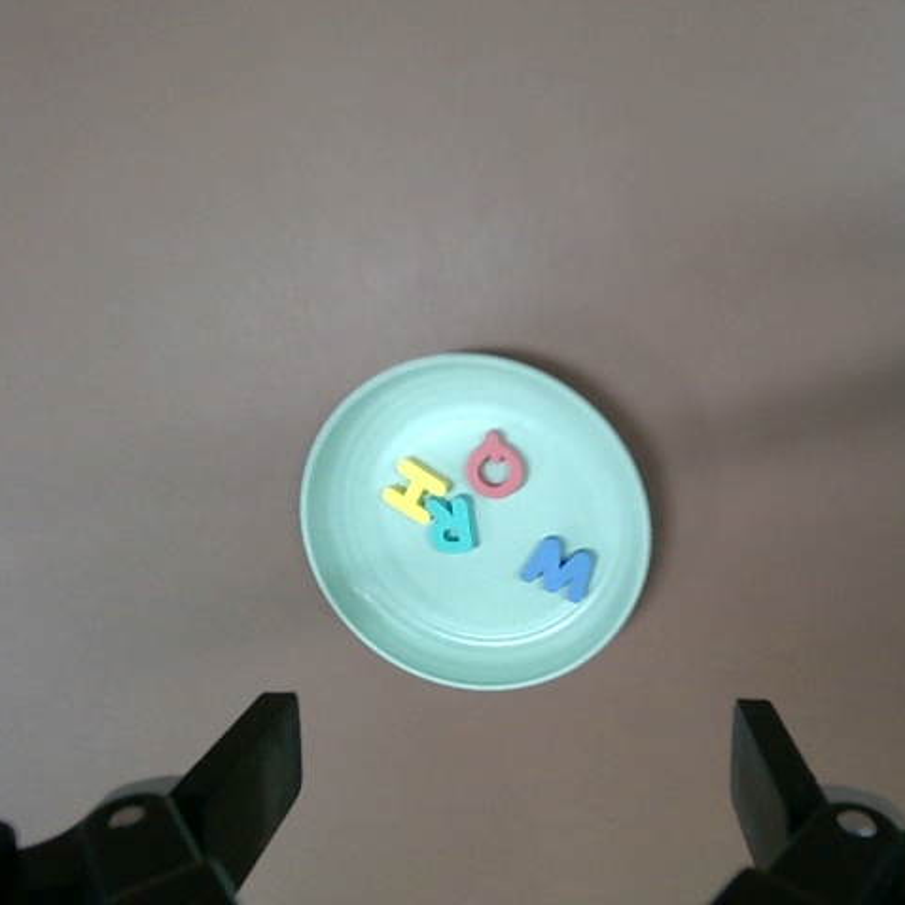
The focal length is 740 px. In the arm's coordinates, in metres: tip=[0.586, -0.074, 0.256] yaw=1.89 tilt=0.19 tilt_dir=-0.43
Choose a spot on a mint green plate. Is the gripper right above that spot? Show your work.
Mint green plate: at (568, 442)
Going straight down, the gripper lands at: (606, 468)
Gap right in the image ≈ -0.021 m
Gap up in the image ≈ 0.014 m
Image right, in the arm's axes = (cos(yaw), sin(yaw)) = (cos(1.89), sin(1.89)) = (-0.314, 0.949)
Image up, in the arm's axes = (-sin(yaw), cos(yaw)) = (-0.949, -0.314)
Move = gap right × image right + gap up × image up = -0.021 × (-0.314, 0.949) + 0.014 × (-0.949, -0.314) = (-0.007, -0.024) m
Goal = tip + move = (0.586, -0.074) + (-0.007, -0.024) = (0.579, -0.098) m
Length of the move = √((-0.007)² + (-0.024)²) = 0.025 m
Lined up (within 0.02 m)? 0.025 ≥ 0.02, so no
